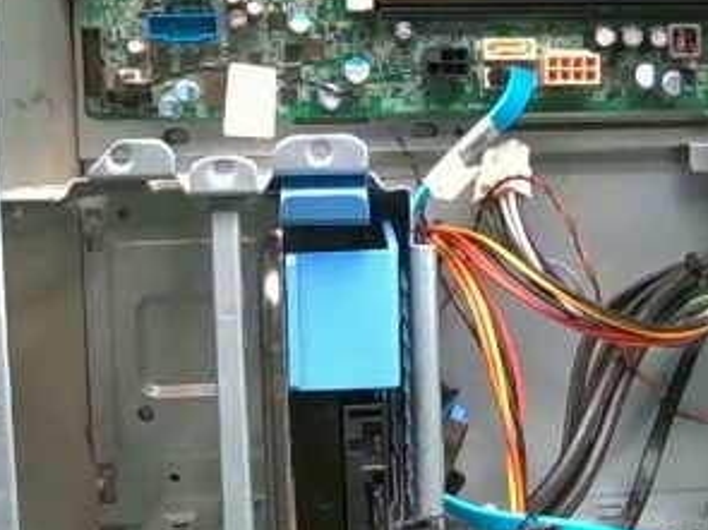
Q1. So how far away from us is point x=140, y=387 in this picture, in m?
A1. 0.335 metres

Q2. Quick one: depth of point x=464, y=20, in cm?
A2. 30.9 centimetres

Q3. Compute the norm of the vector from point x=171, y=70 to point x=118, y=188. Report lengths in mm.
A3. 128 millimetres

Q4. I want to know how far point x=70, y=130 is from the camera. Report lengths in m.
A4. 0.308 metres

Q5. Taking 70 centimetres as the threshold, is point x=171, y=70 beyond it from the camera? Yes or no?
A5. no

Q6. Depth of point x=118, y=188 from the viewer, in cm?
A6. 19.1 centimetres

